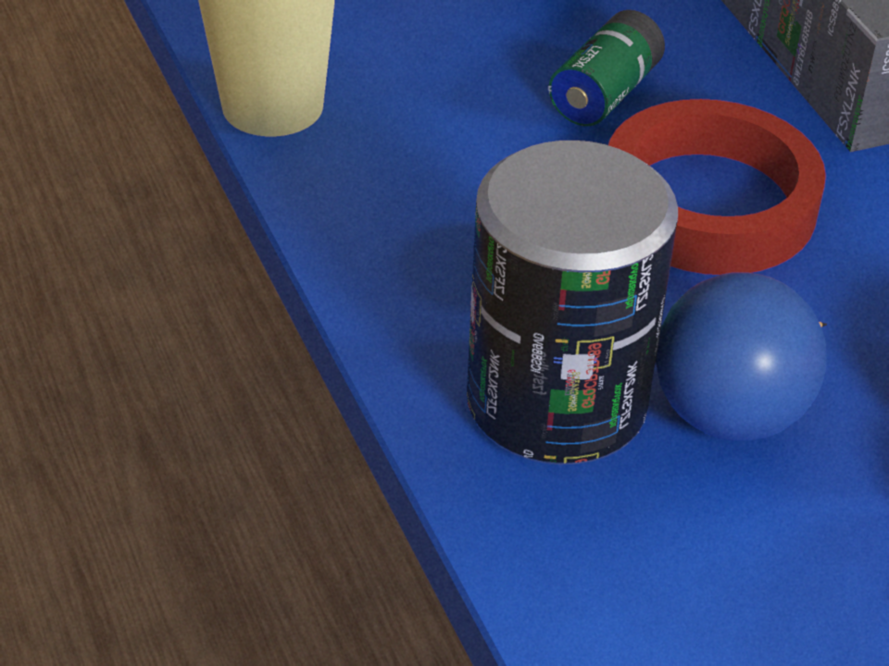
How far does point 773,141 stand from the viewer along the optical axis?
795mm

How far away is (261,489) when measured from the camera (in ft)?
5.083

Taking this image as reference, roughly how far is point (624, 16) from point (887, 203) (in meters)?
0.161

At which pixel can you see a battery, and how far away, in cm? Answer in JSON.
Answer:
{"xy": [607, 67], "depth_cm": 81.7}

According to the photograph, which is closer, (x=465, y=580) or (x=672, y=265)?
(x=465, y=580)

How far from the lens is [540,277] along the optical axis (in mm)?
602

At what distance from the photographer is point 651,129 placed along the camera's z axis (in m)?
0.795

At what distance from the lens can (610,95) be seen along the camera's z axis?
816 millimetres

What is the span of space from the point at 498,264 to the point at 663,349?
8.8 cm

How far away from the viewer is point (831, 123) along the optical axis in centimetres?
83.4

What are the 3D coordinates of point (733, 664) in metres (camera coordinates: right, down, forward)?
(0.103, 0.118, 0.604)

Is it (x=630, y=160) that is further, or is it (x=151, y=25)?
(x=151, y=25)

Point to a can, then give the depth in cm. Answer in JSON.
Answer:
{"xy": [568, 299], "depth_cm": 60.5}

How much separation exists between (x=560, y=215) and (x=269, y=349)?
3.593ft

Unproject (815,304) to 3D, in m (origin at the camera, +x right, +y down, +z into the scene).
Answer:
(0.163, -0.012, 0.743)

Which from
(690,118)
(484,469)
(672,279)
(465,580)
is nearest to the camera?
(465,580)

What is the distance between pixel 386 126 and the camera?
83.0 cm

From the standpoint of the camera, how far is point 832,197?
79.8cm

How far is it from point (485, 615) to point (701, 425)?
0.383 feet
